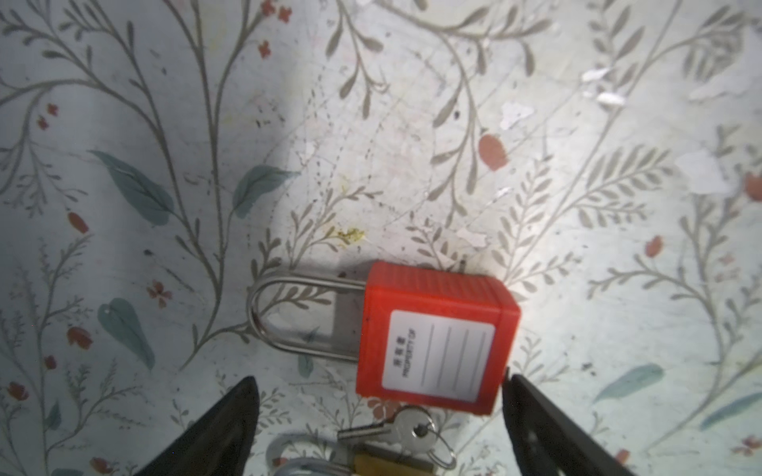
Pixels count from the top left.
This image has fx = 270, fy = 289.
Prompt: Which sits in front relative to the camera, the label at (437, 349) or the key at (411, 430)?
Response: The label

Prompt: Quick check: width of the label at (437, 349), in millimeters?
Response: 30 mm

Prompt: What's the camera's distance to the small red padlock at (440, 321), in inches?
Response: 3.1 in

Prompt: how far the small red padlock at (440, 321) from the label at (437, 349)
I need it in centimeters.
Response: 0.9 cm

